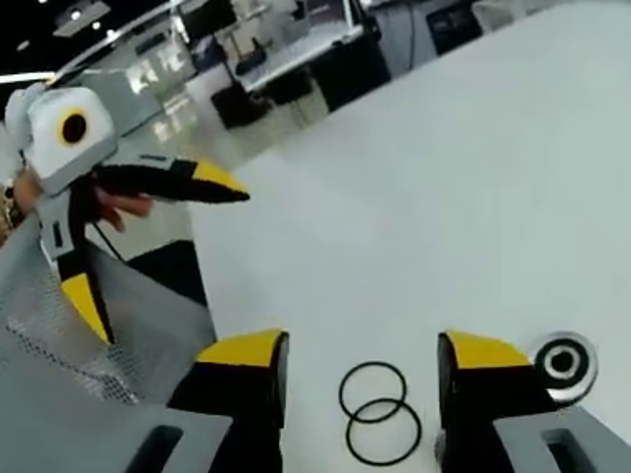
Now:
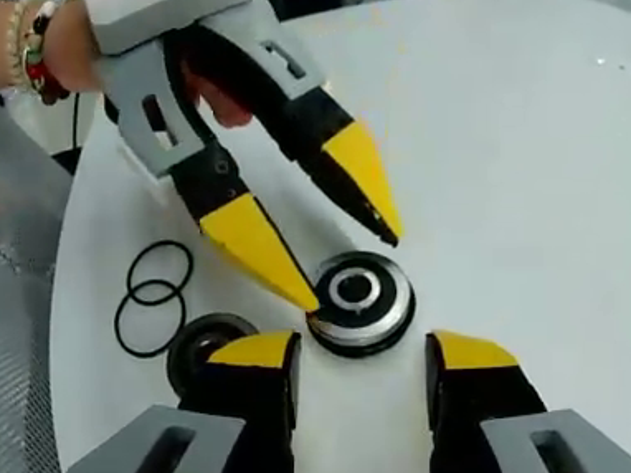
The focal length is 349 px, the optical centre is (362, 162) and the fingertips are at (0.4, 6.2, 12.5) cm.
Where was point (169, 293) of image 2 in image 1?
[393, 408]
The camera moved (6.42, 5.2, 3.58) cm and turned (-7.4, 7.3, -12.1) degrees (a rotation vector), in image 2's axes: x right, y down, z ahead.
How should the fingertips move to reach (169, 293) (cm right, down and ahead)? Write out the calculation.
Match in image 1: (393, 408)
Lens distortion: too large to triangulate
Depth by eye ≈ 14.6 cm
Right of the camera ≈ -9.6 cm
Down from the camera ≈ 6.5 cm
Offset = (right, down, depth) − fingertips = (-9.6, 6.5, 14.6) − (0.4, 6.2, 12.5) = (-10.0, 0.3, 2.1) cm
Is that point where the fingertips would close? no
